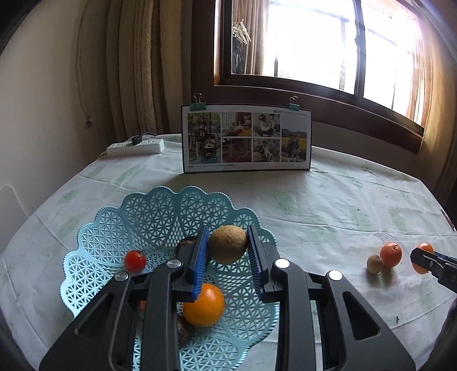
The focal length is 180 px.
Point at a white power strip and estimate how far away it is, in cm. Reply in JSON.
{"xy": [151, 146], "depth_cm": 44.5}
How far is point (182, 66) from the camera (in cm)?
64.0
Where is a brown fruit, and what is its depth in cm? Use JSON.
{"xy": [227, 244], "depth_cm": 10.6}
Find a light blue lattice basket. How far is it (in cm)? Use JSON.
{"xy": [151, 222], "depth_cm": 21.2}
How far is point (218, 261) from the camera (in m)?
0.11
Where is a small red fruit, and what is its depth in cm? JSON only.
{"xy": [135, 259], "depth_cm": 16.2}
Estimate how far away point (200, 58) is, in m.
0.64
